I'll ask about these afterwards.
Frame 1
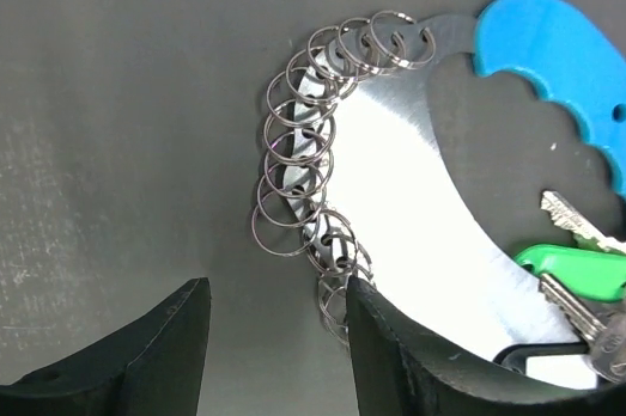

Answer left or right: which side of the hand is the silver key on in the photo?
right
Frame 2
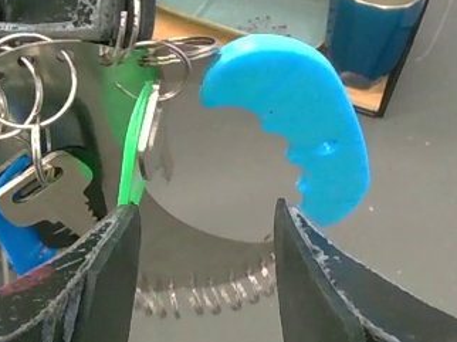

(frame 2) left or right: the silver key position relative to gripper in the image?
left
